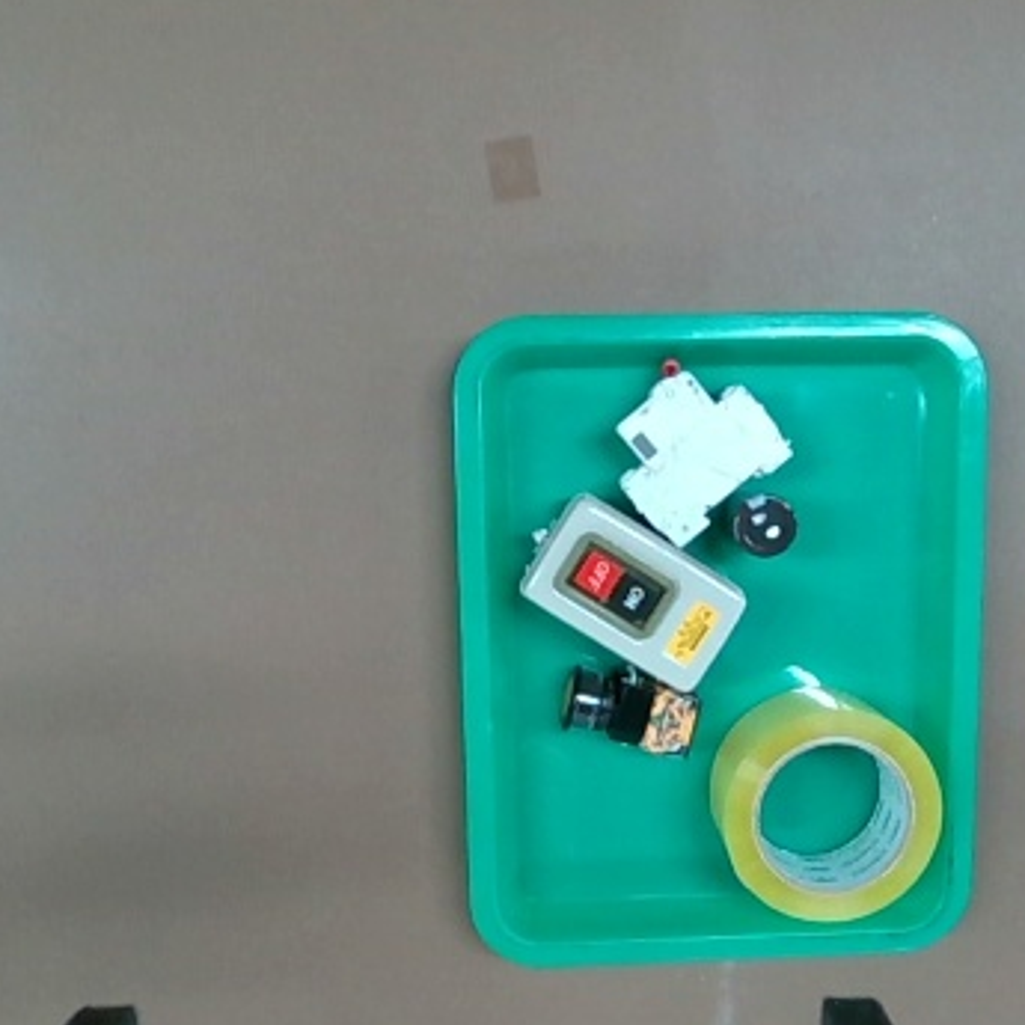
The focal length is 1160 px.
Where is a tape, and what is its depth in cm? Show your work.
Pixel: (836, 886)
Opposite edges: (785, 693), (870, 912)
Size in pixels = √((870 − 785)² + (912 − 693)²) = 235 px
Real size ≈ 11.7 cm
Distance from the camera = focal length × real size / size in pixels = 1160 × 11.7 / 235 = 57.8 cm
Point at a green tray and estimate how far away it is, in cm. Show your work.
Pixel: (598, 860)
Opposite edges: (720, 316), (720, 958)
Size in pixels = 958 − 316 = 642 px
Real size ≈ 32.8 cm
Distance from the camera = focal length × real size / size in pixels = 1160 × 32.8 / 642 = 59.3 cm
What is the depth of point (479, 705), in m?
0.574
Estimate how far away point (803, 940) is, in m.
0.602
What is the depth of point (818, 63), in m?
0.568
